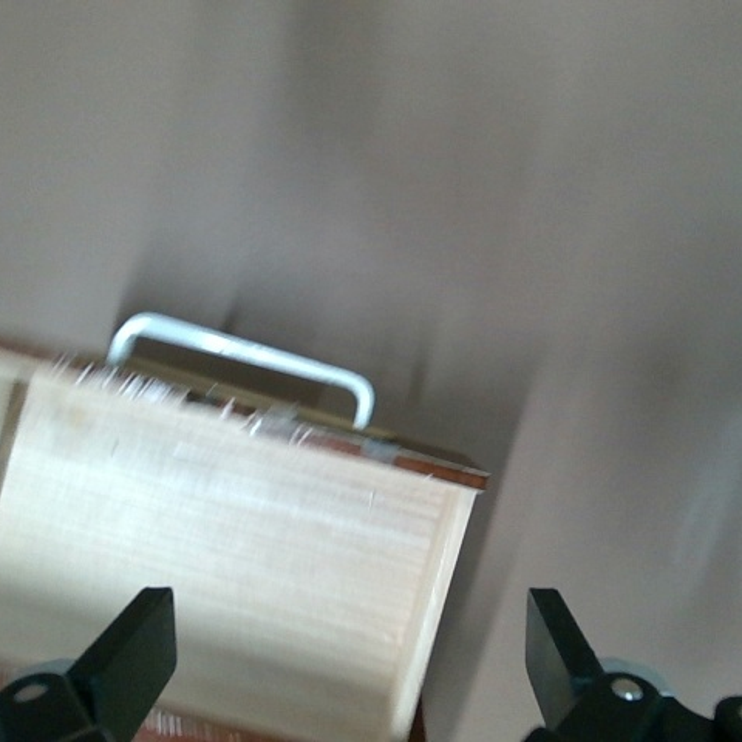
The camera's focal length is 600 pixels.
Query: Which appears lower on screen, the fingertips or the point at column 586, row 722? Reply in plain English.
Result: The point at column 586, row 722 is lower in the photo.
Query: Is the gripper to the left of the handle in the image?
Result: no
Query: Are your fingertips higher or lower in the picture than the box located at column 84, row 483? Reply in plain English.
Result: In the picture, the fingertips appear lower than the box located at column 84, row 483.
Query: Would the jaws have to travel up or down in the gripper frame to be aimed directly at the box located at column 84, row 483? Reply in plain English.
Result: You'd move down.
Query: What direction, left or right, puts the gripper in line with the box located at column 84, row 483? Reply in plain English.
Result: Left.
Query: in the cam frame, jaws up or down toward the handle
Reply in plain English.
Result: Up.
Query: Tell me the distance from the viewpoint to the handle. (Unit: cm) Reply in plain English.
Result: It's about 45.5 cm away.
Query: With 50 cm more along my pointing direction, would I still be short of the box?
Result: no
